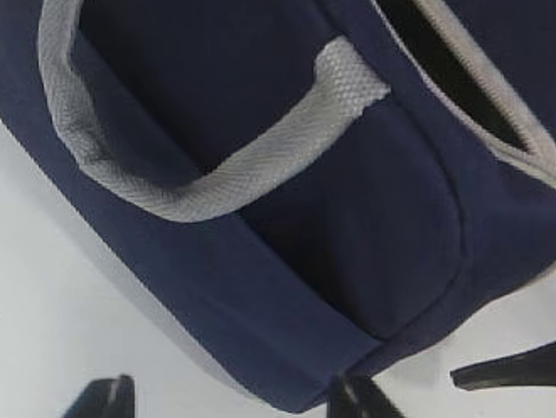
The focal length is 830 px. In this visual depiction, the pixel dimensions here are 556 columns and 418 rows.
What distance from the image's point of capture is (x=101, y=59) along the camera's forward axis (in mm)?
251

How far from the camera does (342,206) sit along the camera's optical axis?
8.50 inches

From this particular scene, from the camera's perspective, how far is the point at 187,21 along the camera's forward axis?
0.221m

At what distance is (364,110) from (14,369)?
25.8 cm

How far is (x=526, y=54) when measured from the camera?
21.2cm

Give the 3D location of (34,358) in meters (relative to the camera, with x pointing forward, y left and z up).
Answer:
(0.382, 0.114, -0.070)

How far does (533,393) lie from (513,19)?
0.289m

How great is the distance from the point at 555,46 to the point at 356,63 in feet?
0.192

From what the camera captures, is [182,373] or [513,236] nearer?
[513,236]

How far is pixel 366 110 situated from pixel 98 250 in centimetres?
25.2

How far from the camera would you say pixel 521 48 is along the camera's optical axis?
0.698 ft

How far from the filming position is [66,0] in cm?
21.2

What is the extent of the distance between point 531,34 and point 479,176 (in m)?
0.047

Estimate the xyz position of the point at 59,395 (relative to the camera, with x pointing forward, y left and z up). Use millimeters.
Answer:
(378, 101, -87)

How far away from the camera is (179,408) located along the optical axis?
15.51 inches

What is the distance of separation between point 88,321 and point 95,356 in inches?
0.69

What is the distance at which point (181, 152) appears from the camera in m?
0.248

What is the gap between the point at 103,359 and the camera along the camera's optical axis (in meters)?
0.391

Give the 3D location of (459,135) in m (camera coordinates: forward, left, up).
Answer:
(0.186, -0.039, 0.016)
